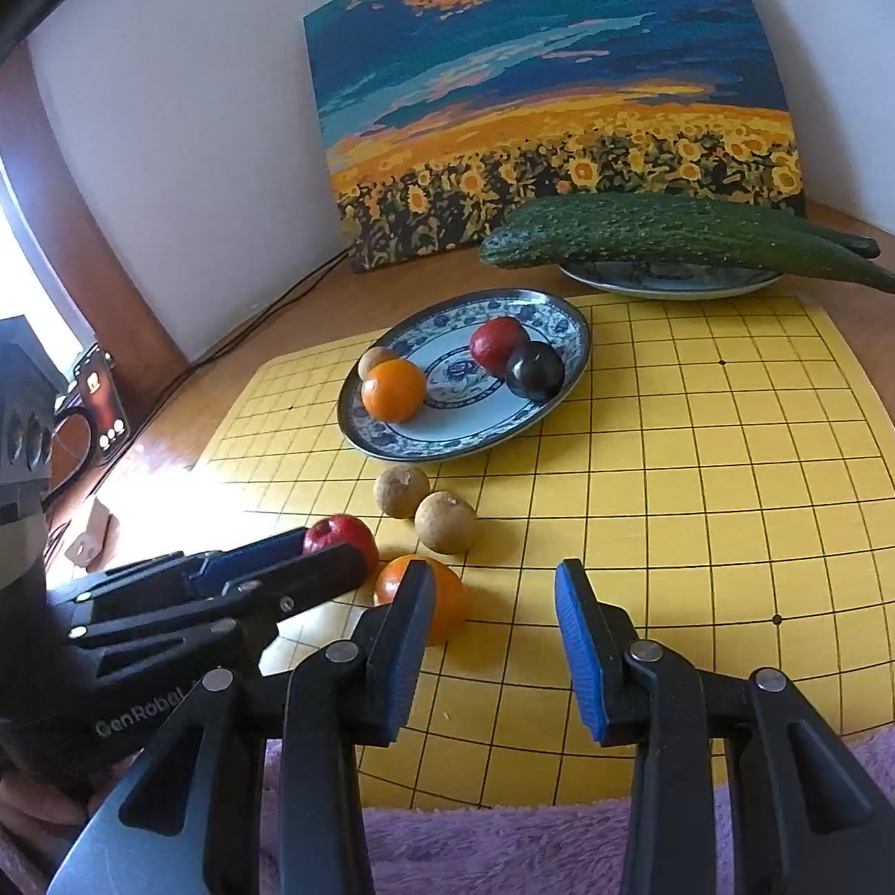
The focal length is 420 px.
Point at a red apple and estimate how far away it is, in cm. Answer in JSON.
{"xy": [494, 340], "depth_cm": 20.5}
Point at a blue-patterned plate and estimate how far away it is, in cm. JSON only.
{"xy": [471, 412], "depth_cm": 21.7}
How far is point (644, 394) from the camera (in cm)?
19.7
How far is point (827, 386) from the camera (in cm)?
16.6
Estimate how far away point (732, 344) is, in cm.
20.2
